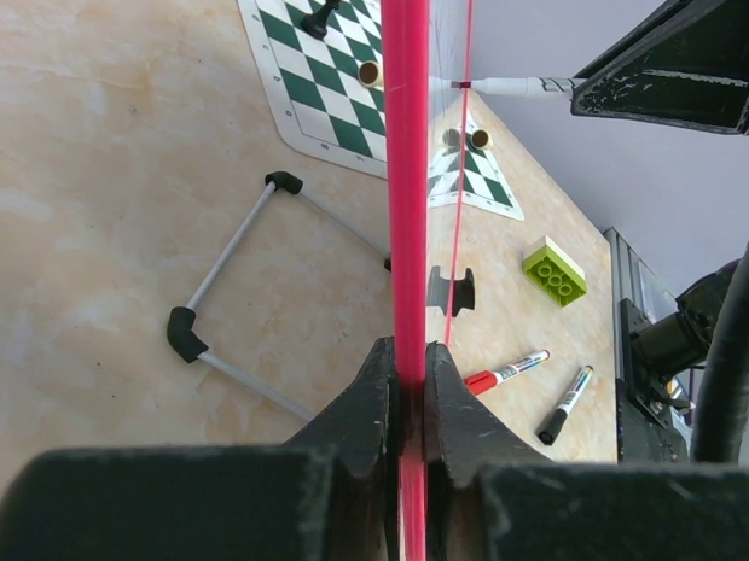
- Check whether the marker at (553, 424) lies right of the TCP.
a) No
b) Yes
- b)
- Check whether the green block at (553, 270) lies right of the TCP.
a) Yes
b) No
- a)
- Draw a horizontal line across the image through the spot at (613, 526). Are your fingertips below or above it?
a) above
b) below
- a)
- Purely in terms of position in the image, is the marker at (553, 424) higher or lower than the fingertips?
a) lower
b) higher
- a)
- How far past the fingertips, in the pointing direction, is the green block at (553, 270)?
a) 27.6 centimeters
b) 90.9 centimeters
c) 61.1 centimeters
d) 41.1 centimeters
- a)
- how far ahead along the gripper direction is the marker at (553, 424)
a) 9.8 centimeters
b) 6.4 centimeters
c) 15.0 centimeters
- a)
